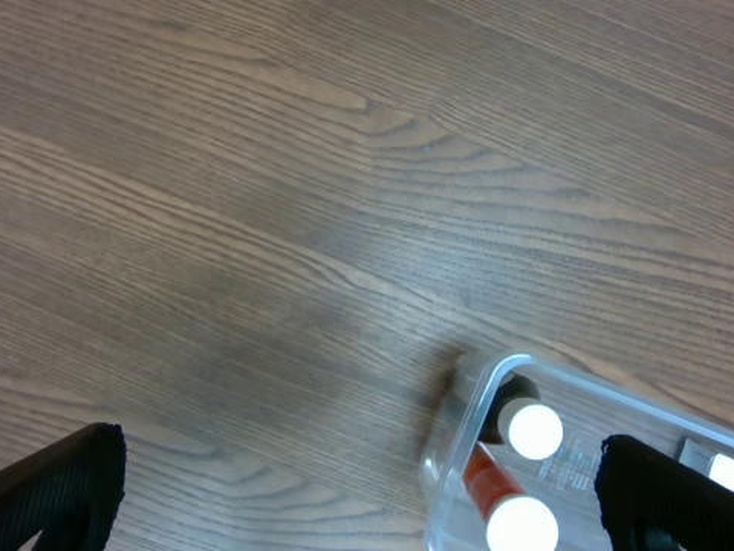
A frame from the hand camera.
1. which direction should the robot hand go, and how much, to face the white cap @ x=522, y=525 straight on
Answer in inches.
Shift 3.1 inches right and 5.5 inches down.
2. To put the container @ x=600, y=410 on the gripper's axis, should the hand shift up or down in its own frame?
Go down.
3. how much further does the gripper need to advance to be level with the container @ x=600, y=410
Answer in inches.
Something like 9.0 inches.
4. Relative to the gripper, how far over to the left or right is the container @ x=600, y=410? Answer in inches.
Maybe 7.3 inches right.
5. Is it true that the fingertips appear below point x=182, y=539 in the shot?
No.
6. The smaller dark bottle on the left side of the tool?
No.
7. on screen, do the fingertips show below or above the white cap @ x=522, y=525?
The fingertips appear above the white cap @ x=522, y=525 in the camera image.
